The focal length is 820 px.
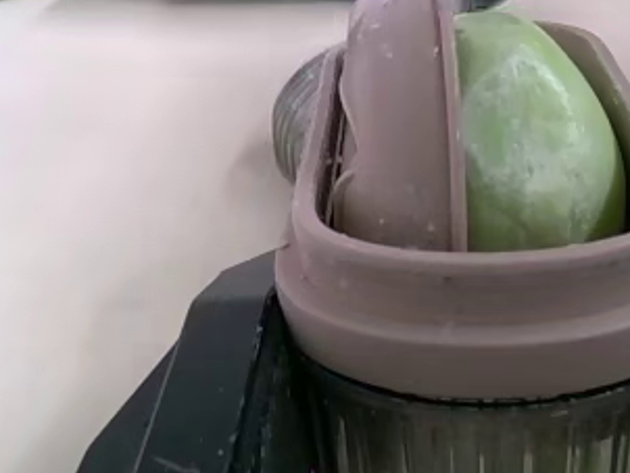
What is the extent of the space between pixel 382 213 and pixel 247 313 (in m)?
0.016

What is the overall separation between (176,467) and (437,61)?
39 mm

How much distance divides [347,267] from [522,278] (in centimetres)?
1.4

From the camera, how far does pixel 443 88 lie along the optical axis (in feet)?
0.227

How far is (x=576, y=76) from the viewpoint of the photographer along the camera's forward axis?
7.8 centimetres

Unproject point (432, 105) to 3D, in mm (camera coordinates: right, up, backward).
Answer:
(10, 11, -69)

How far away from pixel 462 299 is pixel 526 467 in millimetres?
17

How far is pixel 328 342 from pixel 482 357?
0.014 metres

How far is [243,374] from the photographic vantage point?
68mm

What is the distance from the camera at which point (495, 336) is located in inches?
2.45

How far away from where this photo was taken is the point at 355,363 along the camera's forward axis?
0.068m

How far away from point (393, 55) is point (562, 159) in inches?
0.70

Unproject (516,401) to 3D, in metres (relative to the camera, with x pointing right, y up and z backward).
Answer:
(0.016, -0.013, -0.065)

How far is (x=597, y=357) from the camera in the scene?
6.3 centimetres

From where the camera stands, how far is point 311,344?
72mm

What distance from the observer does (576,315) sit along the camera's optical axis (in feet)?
0.206

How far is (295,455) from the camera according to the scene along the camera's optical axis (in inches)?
3.11

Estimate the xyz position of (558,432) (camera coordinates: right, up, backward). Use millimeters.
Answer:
(20, -16, -67)
